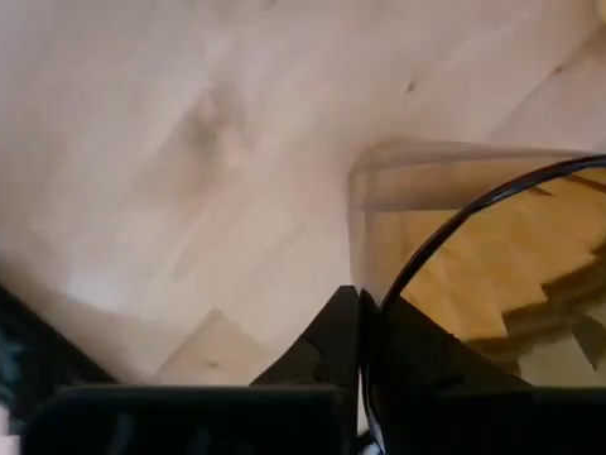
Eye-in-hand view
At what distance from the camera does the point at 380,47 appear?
22.6 cm

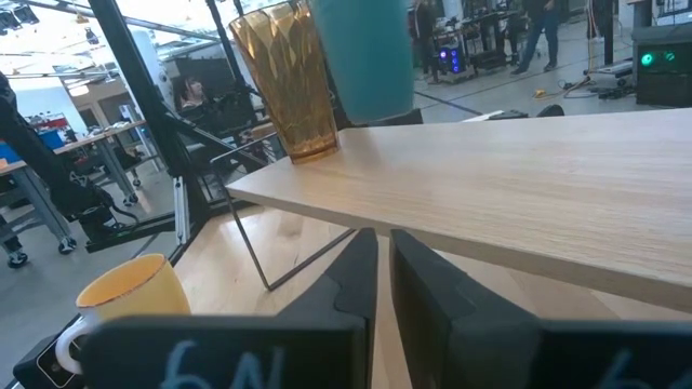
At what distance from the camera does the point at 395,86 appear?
32.0 cm

